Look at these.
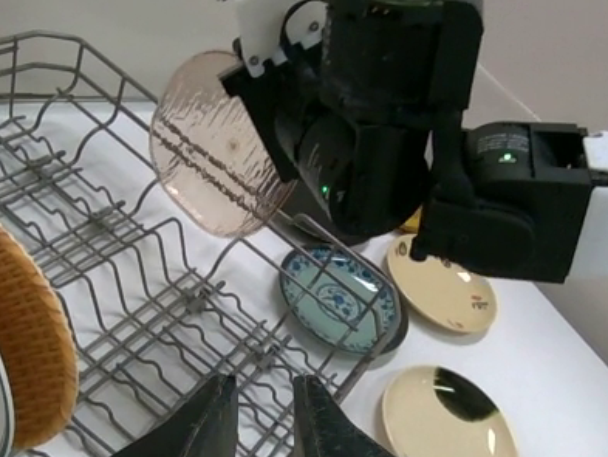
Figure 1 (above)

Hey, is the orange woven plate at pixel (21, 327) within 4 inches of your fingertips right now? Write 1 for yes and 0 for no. 0
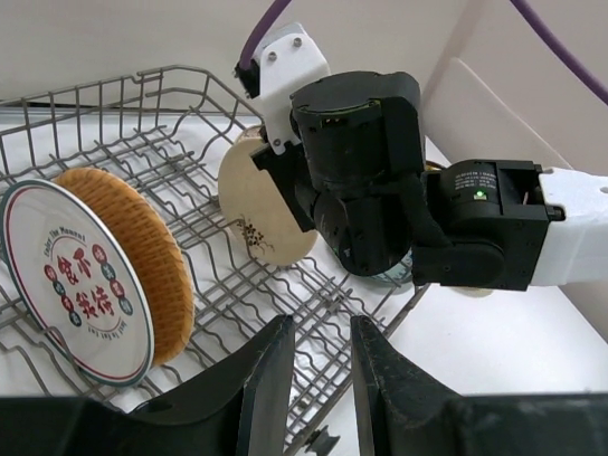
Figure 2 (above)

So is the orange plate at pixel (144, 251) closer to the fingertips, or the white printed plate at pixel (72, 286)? the orange plate
